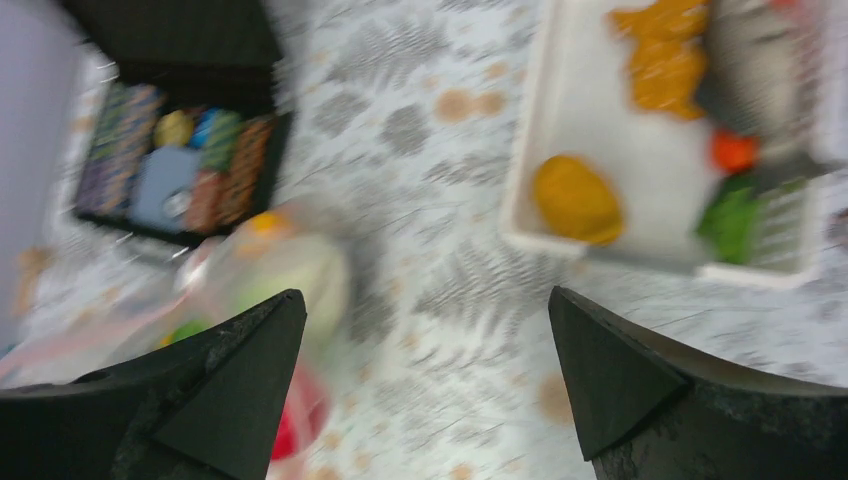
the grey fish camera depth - 32.9cm.
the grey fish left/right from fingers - Right by 24.8cm.
